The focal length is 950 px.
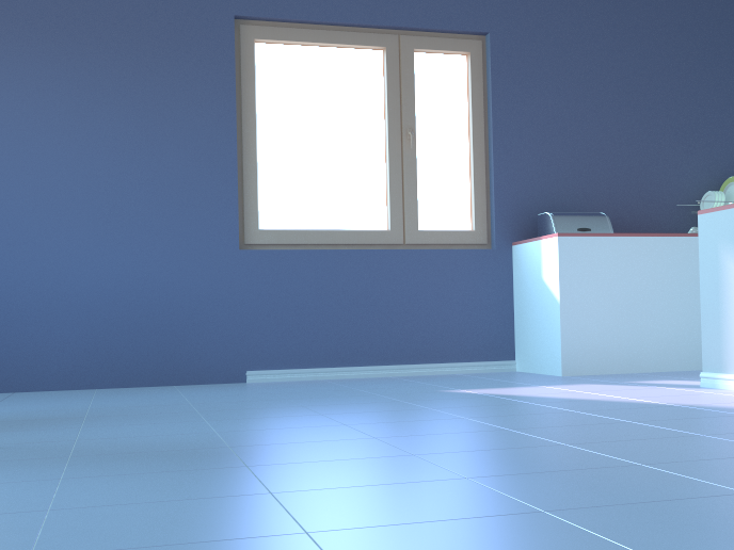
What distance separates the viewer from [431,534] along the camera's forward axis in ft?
4.51

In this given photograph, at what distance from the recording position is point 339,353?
520 centimetres

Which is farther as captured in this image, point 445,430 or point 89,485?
point 445,430

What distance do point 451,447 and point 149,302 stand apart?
9.80 ft

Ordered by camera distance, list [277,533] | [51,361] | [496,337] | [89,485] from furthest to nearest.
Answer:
[496,337] → [51,361] → [89,485] → [277,533]

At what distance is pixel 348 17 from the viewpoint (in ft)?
17.4

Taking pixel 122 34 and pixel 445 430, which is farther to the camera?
pixel 122 34

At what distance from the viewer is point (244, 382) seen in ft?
16.6

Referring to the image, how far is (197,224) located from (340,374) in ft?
3.66

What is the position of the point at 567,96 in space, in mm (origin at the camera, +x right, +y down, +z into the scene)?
(1194, -1065, 5629)

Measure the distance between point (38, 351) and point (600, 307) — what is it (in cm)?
289

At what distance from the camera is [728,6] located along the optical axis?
19.5ft

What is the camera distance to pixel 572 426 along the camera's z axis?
105 inches

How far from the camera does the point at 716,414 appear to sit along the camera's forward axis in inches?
113

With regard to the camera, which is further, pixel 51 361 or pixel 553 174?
pixel 553 174

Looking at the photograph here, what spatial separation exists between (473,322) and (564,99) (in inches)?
57.2

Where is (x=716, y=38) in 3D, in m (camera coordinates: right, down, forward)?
(2.20, -1.49, 5.91)

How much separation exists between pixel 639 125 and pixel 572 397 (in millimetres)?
2672

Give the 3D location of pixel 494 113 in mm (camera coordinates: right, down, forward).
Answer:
(743, -940, 5508)

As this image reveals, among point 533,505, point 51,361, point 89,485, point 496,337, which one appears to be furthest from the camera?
point 496,337

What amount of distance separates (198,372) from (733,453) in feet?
11.2

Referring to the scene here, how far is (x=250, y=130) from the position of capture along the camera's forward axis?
5.19 m

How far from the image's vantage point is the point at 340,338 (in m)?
5.21
